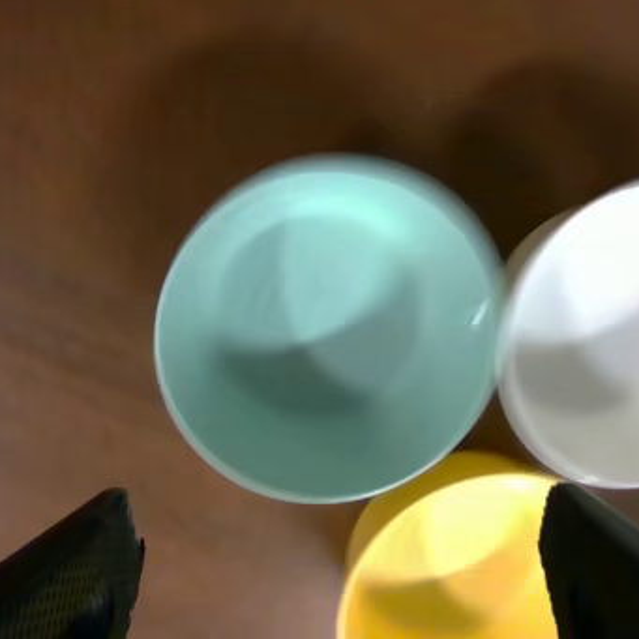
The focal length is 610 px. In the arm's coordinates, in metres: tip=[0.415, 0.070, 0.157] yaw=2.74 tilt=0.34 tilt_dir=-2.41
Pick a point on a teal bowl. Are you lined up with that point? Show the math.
Teal bowl: at (326, 330)
Spot straight below the gripper: (287, 324)
Error right in the picture ≈ 0.017 m
Error up in the picture ≈ -0.004 m
Picture right, in the arm's axes = (cos(yaw), sin(yaw)) = (cos(2.74), sin(2.74)) = (-0.920, 0.391)
Picture up, in the arm's axes = (-sin(yaw), cos(yaw)) = (-0.391, -0.920)
Move = error right * picture right + error up * picture up = 0.017 * (-0.920, 0.391) + (-0.004) * (-0.391, -0.920) = (-0.014, 0.010) m
Target = tip + move = (0.415, 0.070) + (-0.014, 0.010) = (0.401, 0.080) m
Length of the move = sqrt((-0.014)^2 + 0.010^2) = 0.017 m
Lined up (within 0.02 m)? 0.017 < 0.02, so yes
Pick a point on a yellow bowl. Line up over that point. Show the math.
Yellow bowl: at (446, 576)
Spot straight below the gripper: (287, 324)
Error right in the picture ≈ 0.075 m
Error up in the picture ≈ -0.126 m
Picture right, in the arm's axes = (cos(yaw), sin(yaw)) = (cos(2.74), sin(2.74)) = (-0.920, 0.391)
Picture up, in the arm's axes = (-sin(yaw), cos(yaw)) = (-0.391, -0.920)
Move = error right * picture right + error up * picture up = 0.075 * (-0.920, 0.391) + (-0.126) * (-0.391, -0.920) = (-0.020, 0.145) m
Target = tip + move = (0.415, 0.070) + (-0.020, 0.145) = (0.395, 0.215) m
Length of the move = sqrt((-0.020)^2 + 0.145^2) = 0.146 m
Lined up before the move (within 0.02 m)? 0.146 >= 0.02, so no
